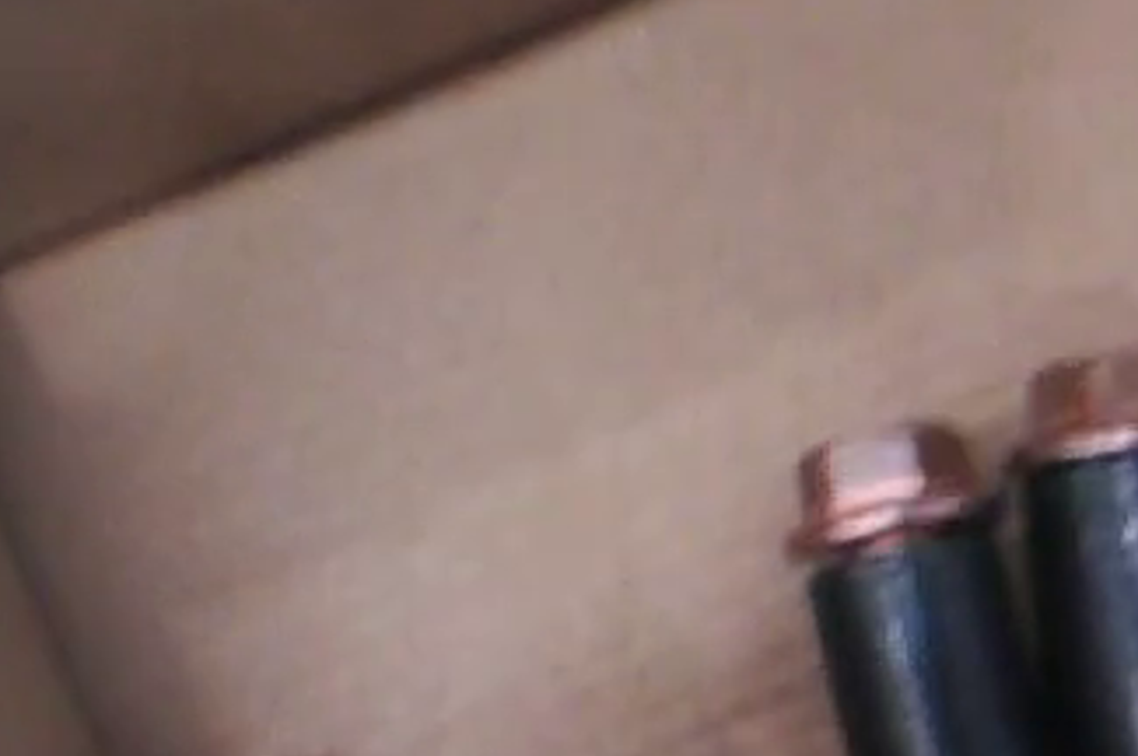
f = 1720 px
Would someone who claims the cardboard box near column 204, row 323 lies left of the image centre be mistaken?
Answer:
no
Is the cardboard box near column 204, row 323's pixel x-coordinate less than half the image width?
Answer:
yes
